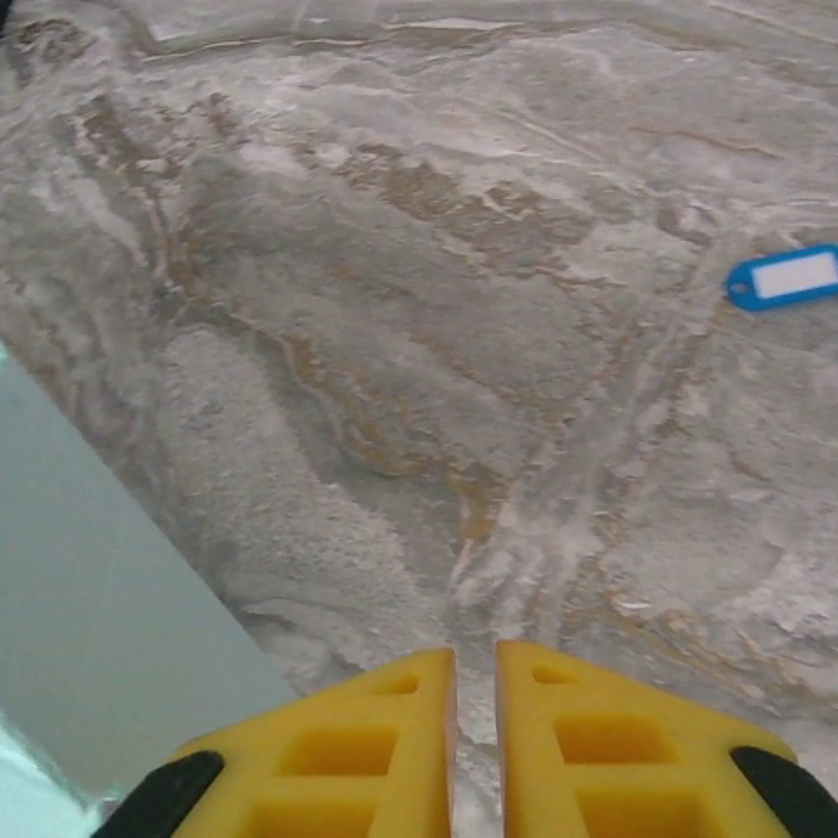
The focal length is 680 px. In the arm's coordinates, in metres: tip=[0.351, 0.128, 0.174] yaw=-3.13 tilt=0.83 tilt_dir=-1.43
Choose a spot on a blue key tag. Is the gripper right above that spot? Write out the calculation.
Blue key tag: at (817, 271)
Going straight down, the gripper lands at: (539, 684)
Gap right in the image ~ 0.118 m
Gap up in the image ~ 0.148 m
Image right, in the arm's axes = (cos(yaw), sin(yaw)) = (cos(-3.13), sin(-3.13)) = (-1.000, -0.012)
Image up, in the arm's axes = (-sin(yaw), cos(yaw)) = (0.012, -1.000)
Move = gap right * image right + gap up * image up = 0.118 * (-1.000, -0.012) + 0.148 * (0.012, -1.000) = (-0.116, -0.149) m
New position = tip + move = (0.351, 0.128) + (-0.116, -0.149) = (0.235, -0.021) m
Length of the move = sqrt((-0.116)**2 + (-0.149)**2) = 0.189 m
Lined up (within 0.02 m)? 0.189 >= 0.02, so no
